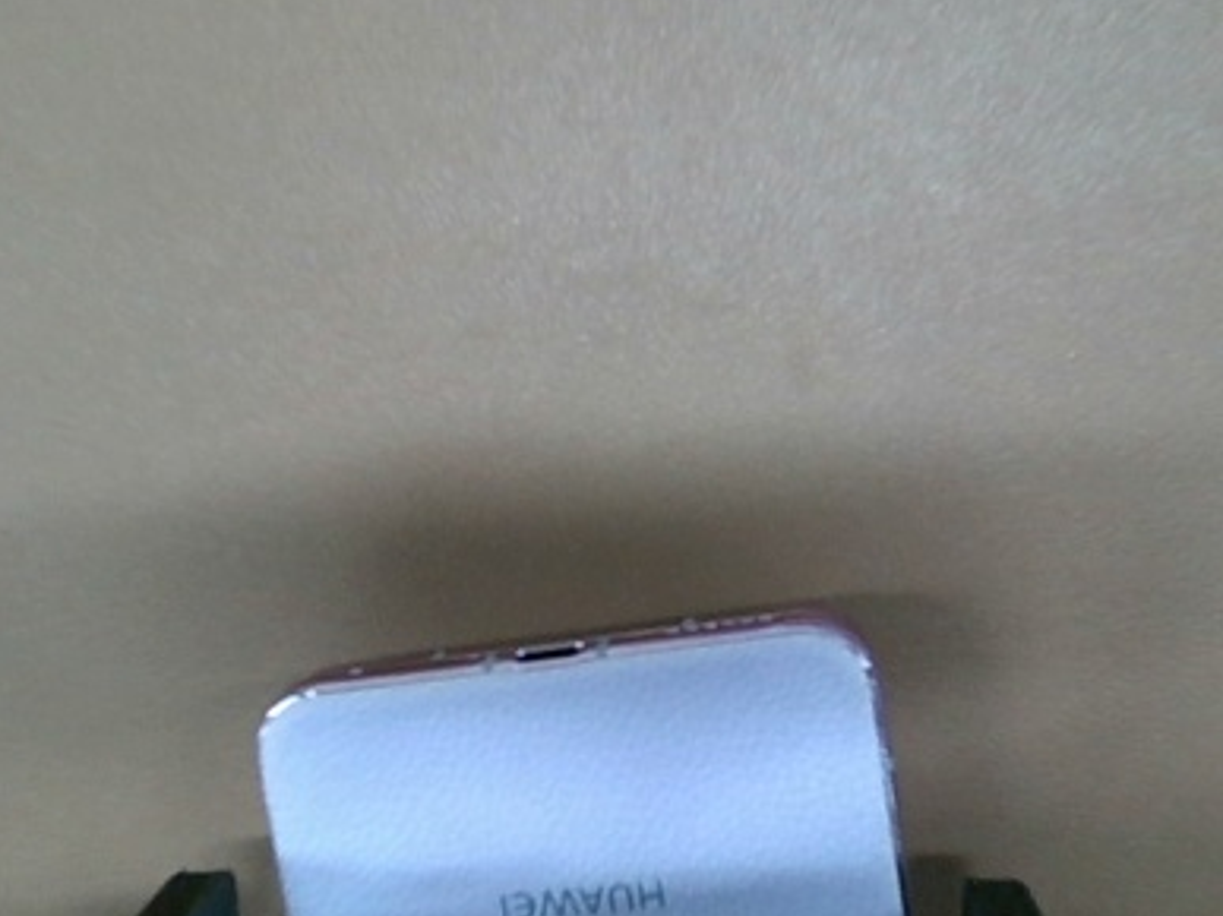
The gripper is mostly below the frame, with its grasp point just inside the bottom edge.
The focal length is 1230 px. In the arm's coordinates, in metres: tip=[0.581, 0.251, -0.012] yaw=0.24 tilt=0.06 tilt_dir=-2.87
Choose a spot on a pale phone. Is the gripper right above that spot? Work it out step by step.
Pale phone: pixel (598, 904)
Spot straight below the gripper: (602, 906)
Error right in the image ≈ 0.003 m
Error up in the image ≈ 0.013 m
Image right, in the arm's axes = (cos(yaw), sin(yaw)) = (cos(0.24), sin(0.24)) = (0.971, 0.238)
Image up, in the arm's axes = (-sin(yaw), cos(yaw)) = (-0.238, 0.971)
Move = error right × image right + error up × image up = 0.003 × (0.971, 0.238) + 0.013 × (-0.238, 0.971) = (0.000, 0.013) m
New position = tip + move = (0.581, 0.251) + (0.000, 0.013) = (0.581, 0.264) m
Length of the move = √(0.000² + 0.013²) = 0.013 m
Lined up (within 0.02 m)? 0.013 < 0.02, so yes
